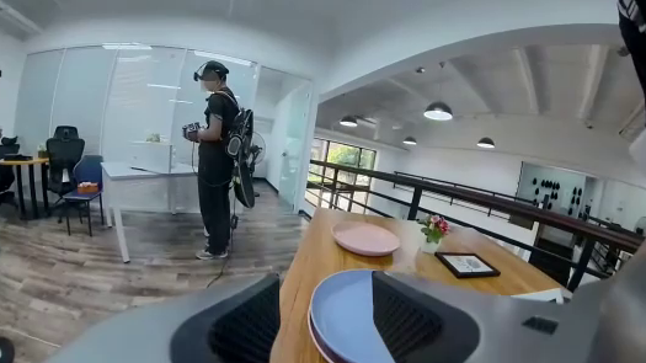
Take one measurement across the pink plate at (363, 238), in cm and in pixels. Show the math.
Actual span ≈ 23.7 cm
Edges: (334, 235), (399, 243)
Span in the image = √((399 - 334)² + (243 - 235)²) = 65 px
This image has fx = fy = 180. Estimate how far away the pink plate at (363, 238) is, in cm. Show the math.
Distance from the camera = focal length × actual span / span in the image = 180 × 23.7 / 65 = 65.6 cm
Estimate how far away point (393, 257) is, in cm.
57.1
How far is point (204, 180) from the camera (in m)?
1.383
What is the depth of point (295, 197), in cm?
316.6
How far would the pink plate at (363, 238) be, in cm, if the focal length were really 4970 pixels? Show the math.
Distance from the camera = focal length × actual span / span in the image = 4970 × 23.7 / 65 = 1812.1 cm
